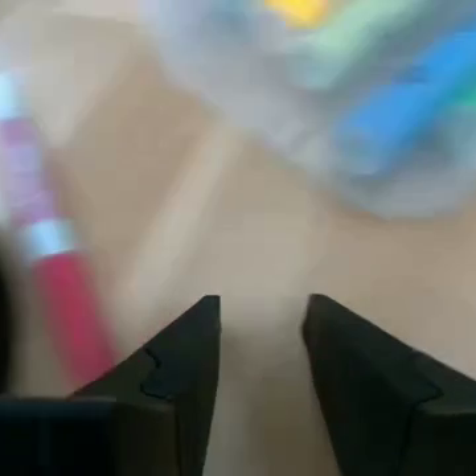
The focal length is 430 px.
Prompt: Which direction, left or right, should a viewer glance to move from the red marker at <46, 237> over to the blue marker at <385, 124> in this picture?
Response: right

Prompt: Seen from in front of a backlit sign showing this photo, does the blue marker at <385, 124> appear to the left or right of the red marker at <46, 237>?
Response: right

